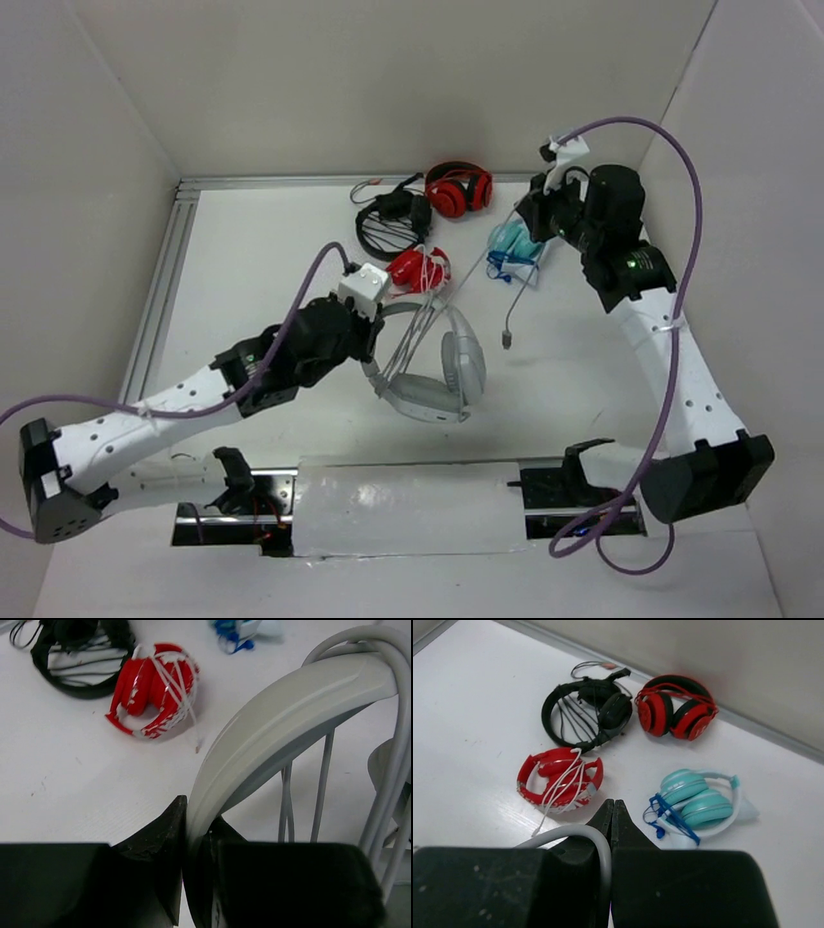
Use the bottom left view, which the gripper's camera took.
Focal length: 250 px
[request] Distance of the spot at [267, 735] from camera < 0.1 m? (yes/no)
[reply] yes
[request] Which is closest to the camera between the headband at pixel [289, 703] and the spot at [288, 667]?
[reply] headband at pixel [289, 703]
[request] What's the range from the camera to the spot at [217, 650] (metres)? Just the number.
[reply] 0.472
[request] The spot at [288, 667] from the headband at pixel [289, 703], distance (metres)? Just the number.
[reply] 0.436
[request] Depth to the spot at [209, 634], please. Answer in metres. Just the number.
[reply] 0.484
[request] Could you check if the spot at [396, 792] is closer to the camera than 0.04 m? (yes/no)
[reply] no
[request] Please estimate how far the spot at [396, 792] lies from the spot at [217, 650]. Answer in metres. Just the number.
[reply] 0.455
